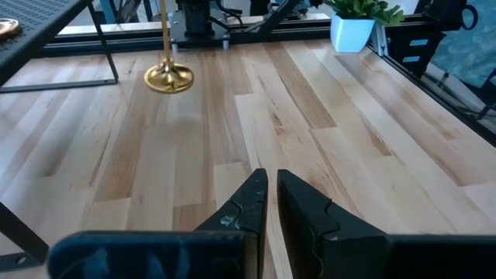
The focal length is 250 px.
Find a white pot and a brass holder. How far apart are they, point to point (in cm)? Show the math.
White pot: at (350, 30), depth ≈ 48.0 cm
Brass holder: at (169, 77), depth ≈ 36.4 cm
Offset in the image plane ≈ 33.3 cm
Depth offset = 48.0 − 36.4 = 11.6 cm
Straight-line distance = √(offset in the image plane² + depth offset²) = √(33.3² + 11.6²) = 35.3 cm
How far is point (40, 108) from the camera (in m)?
0.378
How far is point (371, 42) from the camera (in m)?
0.526
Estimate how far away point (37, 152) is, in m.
0.310
